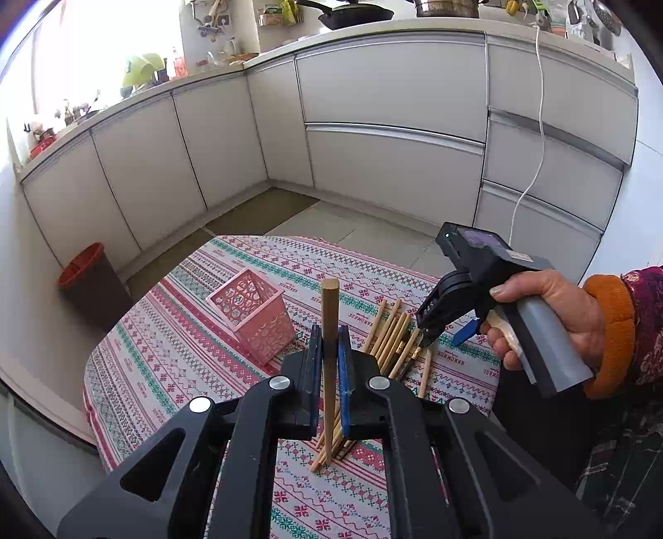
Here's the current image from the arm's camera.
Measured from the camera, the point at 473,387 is 26.6 cm away.
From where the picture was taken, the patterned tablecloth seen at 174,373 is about 32.6 cm away.
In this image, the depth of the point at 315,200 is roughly 127.0 cm.
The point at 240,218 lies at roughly 122.3 cm from the camera.
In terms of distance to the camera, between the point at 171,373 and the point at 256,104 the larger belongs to the point at 256,104.
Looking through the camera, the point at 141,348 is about 36.2 cm away.
